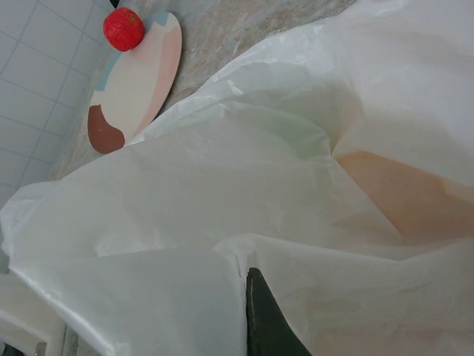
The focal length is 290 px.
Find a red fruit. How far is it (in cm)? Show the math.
Position in the image: (124, 29)
Endpoints: (110, 41), (138, 16)
Size in pixels = sqrt((138 - 110)^2 + (41 - 16)^2) = 38 px
True size: about 6.3 cm
Distance from the camera = focal length * true size / size in pixels = 290 * 6.3 / 38 = 48.1 cm
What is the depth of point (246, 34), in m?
0.34
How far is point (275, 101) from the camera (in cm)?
22.8
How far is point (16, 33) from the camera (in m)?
0.57
